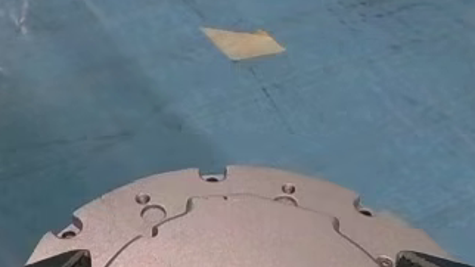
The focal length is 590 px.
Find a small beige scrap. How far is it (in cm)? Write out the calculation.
Location: (241, 46)
Edges: (214, 43), (281, 46)
Size in the image = √((281 - 214)² + (46 - 43)²) = 67 px
Actual size ≈ 2.8 cm
Depth = focal length · actual size / size in the image = 590 · 2.8 / 67 = 24.7 cm
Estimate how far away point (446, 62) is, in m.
0.235
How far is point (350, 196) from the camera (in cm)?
12.2
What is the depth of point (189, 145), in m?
0.192
